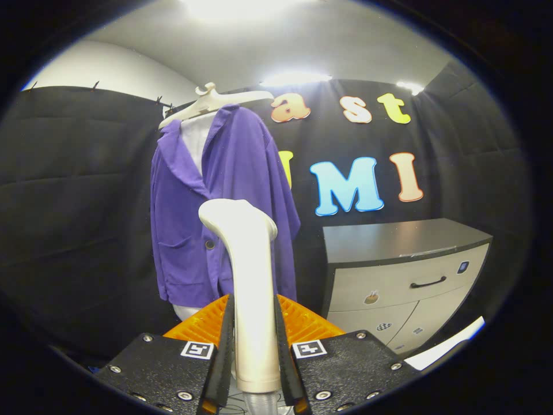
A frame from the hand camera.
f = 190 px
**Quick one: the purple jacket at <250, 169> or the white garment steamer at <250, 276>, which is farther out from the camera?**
The purple jacket

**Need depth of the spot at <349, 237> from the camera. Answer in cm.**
Approximately 51.3 cm

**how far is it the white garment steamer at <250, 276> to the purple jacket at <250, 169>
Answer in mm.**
Approximately 311 mm

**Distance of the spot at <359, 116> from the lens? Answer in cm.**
Approximately 86.6 cm

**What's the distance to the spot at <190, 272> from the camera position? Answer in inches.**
Approximately 16.2 in

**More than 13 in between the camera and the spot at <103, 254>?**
Yes

